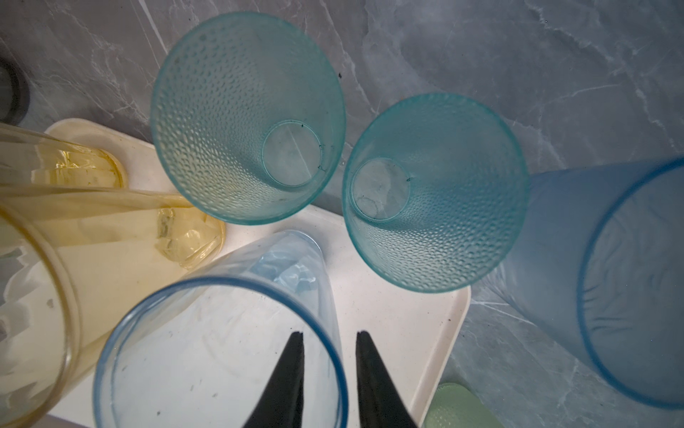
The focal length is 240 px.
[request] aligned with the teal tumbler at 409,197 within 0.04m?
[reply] No
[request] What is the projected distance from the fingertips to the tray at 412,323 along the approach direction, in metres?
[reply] 0.091m
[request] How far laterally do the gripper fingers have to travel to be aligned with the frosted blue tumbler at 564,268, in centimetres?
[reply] 8.1cm to the right
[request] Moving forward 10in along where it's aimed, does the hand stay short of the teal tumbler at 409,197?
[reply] No
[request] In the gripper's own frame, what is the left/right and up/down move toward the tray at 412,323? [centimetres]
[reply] 7.4cm to the right and 10.3cm down
